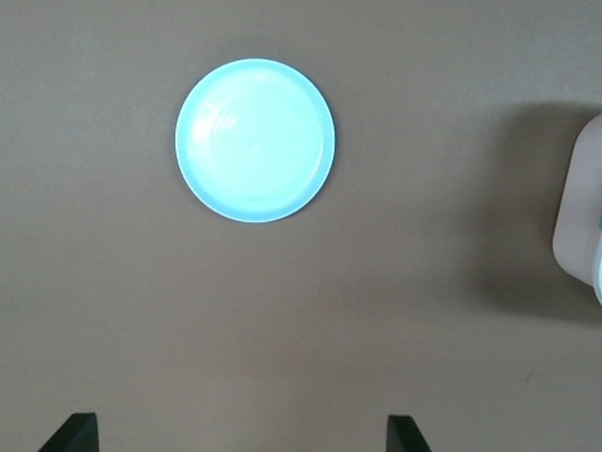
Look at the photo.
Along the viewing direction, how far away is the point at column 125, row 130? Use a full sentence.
From the viewpoint of this photo, the point at column 125, row 130 is 0.587 meters away.

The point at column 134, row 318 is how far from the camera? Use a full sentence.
Judging by eye, the point at column 134, row 318 is 0.621 meters from the camera.

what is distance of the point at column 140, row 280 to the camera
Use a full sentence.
The point at column 140, row 280 has a depth from the camera of 0.614 meters.

